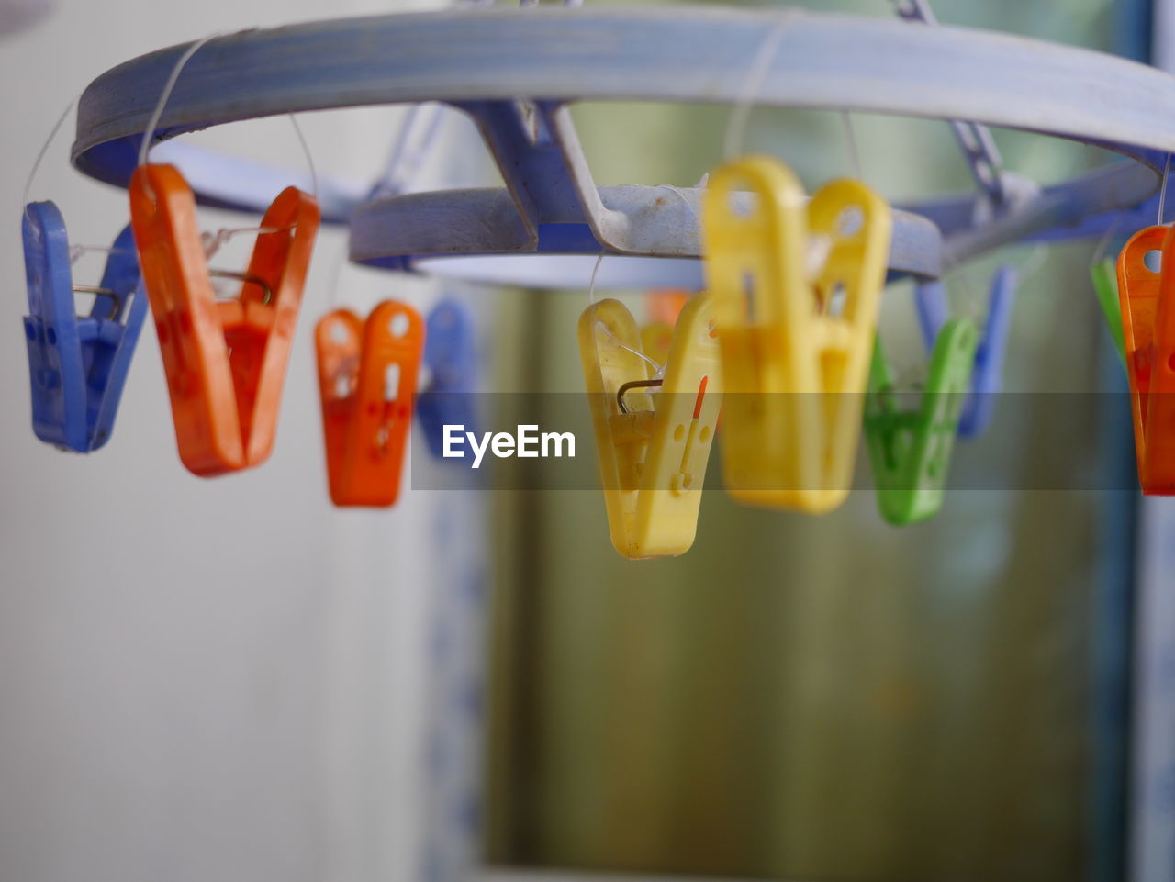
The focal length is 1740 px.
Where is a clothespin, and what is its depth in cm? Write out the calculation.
Pixel: (793, 326)
Edges: (789, 171), (793, 505)
Span in pixels = √((793 − 789)² + (505 − 171)²) = 334 px
Real span ≈ 6.2 cm
Distance from the camera = focal length × real span / span in pixels = 1740 × 6.2 / 334 = 32.3 cm
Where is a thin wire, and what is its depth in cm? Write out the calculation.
Pixel: (754, 86)
Edges: (726, 159), (788, 9)
Span in pixels = √((788 − 726)² + (159 − 9)²) = 162 px
Real span ≈ 2.9 cm
Distance from the camera = focal length × real span / span in pixels = 1740 × 2.9 / 162 = 31.1 cm
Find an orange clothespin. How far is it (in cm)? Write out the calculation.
Pixel: (223, 331)
Edges: (174, 167), (235, 470)
Span in pixels = √((235 − 174)² + (470 − 167)²) = 309 px
Real span ≈ 6.4 cm
Distance from the camera = focal length × real span / span in pixels = 1740 × 6.4 / 309 = 36.0 cm
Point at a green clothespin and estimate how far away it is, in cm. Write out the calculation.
Pixel: (917, 429)
Edges: (890, 523), (952, 318)
Span in pixels = √((952 − 890)² + (523 − 318)²) = 214 px
Real span ≈ 6.1 cm
Distance from the camera = focal length × real span / span in pixels = 1740 × 6.1 / 214 = 49.6 cm
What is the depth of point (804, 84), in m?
0.311
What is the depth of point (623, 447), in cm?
40.6
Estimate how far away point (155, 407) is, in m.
0.681
